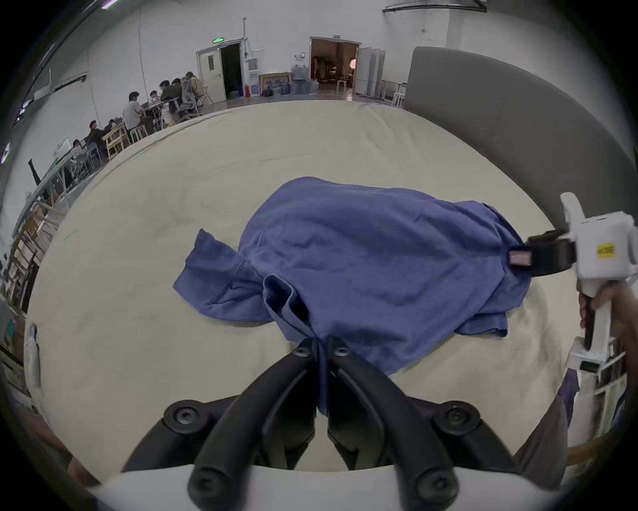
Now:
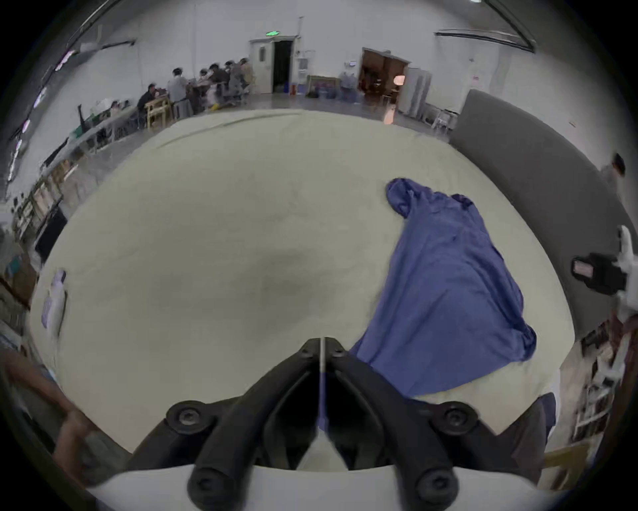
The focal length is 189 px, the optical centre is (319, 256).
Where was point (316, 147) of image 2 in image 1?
[232, 138]
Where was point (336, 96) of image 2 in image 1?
[291, 91]
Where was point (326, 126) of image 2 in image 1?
[255, 115]
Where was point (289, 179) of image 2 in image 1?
[187, 180]
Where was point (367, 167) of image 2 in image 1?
[286, 142]
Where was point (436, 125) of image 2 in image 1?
[396, 100]
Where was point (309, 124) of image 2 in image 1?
[236, 118]
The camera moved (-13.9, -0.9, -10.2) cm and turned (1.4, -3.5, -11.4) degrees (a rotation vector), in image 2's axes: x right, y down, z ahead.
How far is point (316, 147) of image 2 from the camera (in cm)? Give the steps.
In image 1: (232, 138)
Lens distortion: too large to triangulate
Depth by eye ≈ 55.3 cm
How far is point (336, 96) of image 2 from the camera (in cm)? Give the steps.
In image 1: (291, 91)
Lens distortion: too large to triangulate
Depth by eye ≈ 439.6 cm
